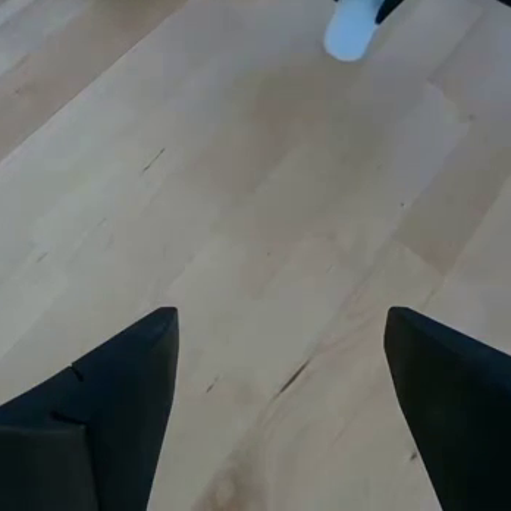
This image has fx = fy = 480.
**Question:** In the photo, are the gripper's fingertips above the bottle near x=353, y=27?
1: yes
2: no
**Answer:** 2

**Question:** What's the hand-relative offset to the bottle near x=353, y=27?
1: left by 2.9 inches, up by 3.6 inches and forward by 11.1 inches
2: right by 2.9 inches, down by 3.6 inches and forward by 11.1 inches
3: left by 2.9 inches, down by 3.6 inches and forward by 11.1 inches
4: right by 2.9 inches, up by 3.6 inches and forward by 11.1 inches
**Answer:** 4

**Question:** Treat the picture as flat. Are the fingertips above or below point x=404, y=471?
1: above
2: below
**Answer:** 1

